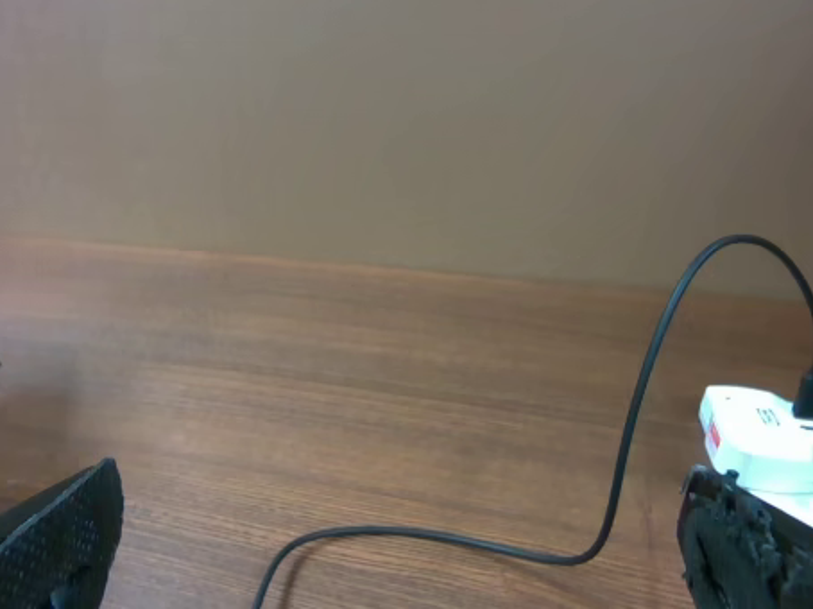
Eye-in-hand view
Say how far the tool tip is from the white adapter @ (792, 455). In millimeters, please. Tell me briefly. Answer: Approximately 293 millimeters.
